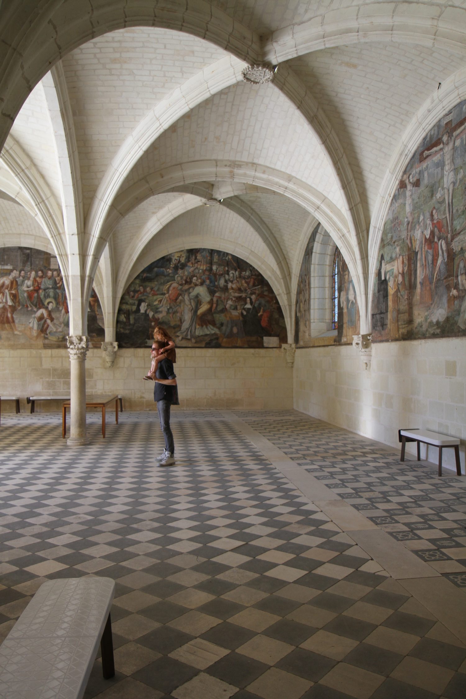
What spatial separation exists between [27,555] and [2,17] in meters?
3.66

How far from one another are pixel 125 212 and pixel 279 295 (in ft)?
23.9

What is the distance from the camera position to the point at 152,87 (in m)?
8.00

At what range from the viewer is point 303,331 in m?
15.0

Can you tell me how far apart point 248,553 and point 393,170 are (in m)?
7.20

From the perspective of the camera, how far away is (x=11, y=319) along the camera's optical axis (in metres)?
15.4

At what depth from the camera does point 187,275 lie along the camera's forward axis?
16.2 meters

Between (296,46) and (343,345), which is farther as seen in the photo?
(343,345)

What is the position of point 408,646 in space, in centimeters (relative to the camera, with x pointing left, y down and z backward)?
(-88, 150, -263)

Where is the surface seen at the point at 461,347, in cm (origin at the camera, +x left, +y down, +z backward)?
(-295, -3, -675)

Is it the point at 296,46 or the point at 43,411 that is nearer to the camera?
the point at 296,46

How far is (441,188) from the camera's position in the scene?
287 inches

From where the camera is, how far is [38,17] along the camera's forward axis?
11.9 feet

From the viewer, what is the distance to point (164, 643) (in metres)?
2.69

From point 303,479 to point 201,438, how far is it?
395 cm

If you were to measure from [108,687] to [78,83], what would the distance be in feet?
25.8

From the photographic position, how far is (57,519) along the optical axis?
4.85 meters

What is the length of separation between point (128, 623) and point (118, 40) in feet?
23.5

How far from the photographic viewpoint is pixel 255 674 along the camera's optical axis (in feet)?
7.93

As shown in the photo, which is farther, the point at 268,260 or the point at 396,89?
the point at 268,260

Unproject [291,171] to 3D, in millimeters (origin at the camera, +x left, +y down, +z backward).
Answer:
(-1169, -3550, -10422)

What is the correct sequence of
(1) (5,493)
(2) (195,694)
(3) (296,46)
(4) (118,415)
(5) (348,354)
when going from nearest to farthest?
(2) (195,694) < (1) (5,493) < (3) (296,46) < (5) (348,354) < (4) (118,415)

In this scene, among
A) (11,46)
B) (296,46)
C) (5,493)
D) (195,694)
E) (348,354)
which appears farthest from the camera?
(348,354)
